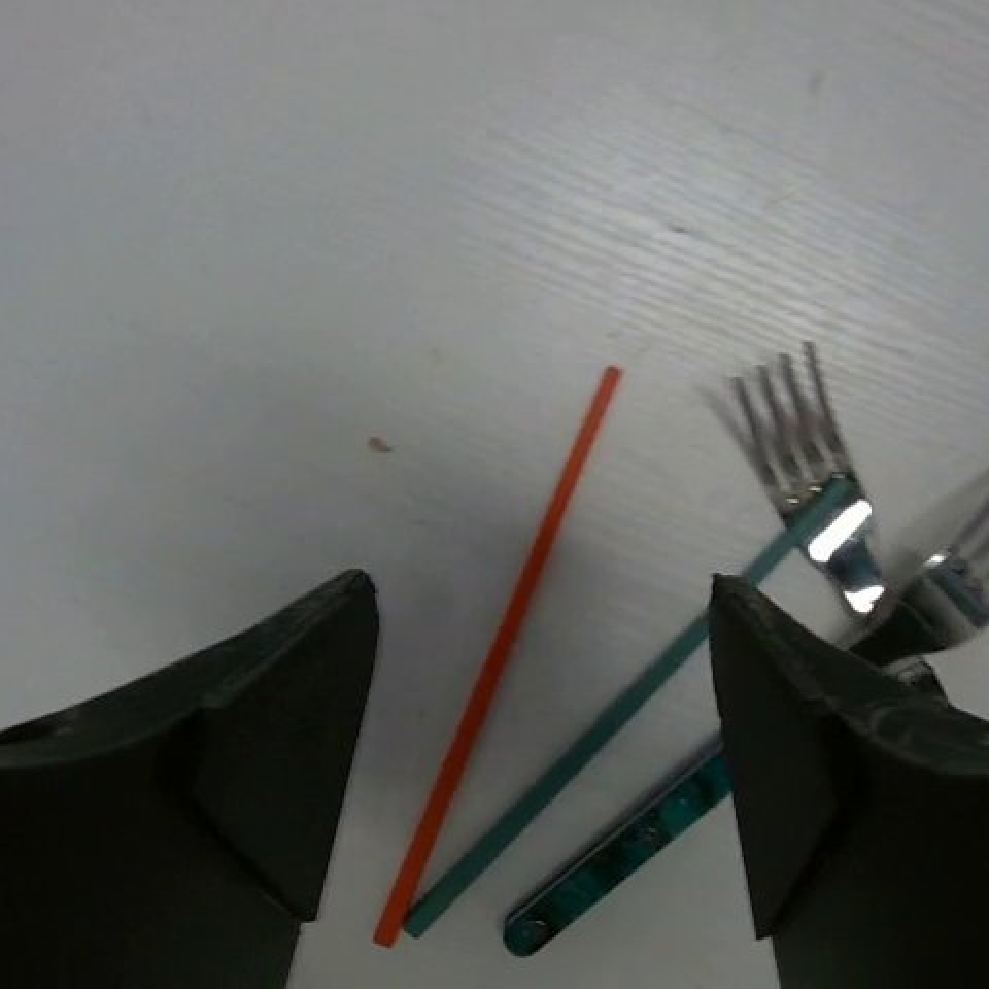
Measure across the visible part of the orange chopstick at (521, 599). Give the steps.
Physical span ≈ 19.0 cm
Opposite edges: (381, 945), (616, 367)
Apparent span = √((616 − 381)² + (945 − 367)²) = 624 px
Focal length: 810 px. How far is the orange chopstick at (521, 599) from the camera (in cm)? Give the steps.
Distance = focal length × physical span / apparent span = 810 × 19.0 / 624 = 24.7 cm
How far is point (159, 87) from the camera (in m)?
0.213
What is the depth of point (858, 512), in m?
0.227
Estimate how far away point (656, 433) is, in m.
0.226
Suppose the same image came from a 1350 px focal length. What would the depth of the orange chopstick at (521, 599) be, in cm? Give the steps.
Distance = focal length × physical span / apparent span = 1350 × 19.0 / 624 = 41.1 cm
